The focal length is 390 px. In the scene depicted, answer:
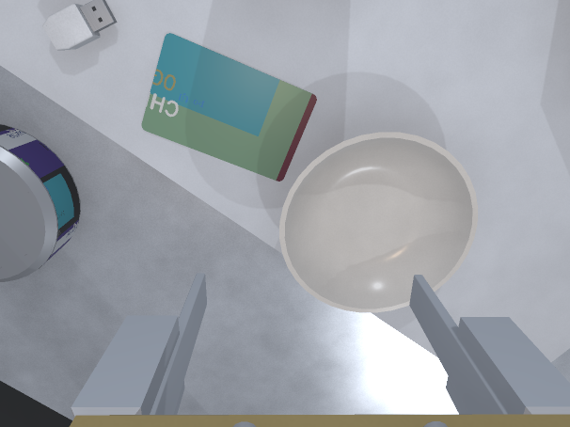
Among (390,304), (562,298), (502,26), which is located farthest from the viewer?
(562,298)

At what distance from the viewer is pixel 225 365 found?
0.288 meters

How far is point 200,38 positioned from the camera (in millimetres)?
202

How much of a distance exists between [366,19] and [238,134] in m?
0.091

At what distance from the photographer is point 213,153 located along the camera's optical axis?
225 mm

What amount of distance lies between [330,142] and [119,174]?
125mm

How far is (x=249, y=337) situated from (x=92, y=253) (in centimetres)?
12.0

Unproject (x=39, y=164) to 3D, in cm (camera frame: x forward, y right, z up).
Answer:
(20.4, -12.8, 2.6)

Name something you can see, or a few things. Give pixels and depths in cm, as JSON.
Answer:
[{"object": "can", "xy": [24, 203], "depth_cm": 19.8}, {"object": "plug", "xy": [78, 23], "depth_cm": 18.9}, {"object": "bowl", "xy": [377, 221], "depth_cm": 24.0}, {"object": "card", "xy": [226, 108], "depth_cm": 21.5}]

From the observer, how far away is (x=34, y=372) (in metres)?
0.286

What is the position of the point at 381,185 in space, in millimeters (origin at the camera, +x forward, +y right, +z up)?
(231, 58, 17)

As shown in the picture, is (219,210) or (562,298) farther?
(562,298)

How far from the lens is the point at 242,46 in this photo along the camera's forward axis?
0.204 meters

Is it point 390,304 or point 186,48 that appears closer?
point 186,48

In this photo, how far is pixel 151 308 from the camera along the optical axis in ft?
0.876

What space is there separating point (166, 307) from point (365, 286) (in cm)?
13.5

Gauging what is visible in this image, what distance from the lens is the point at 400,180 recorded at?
23.0 cm

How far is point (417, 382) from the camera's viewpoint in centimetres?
29.8
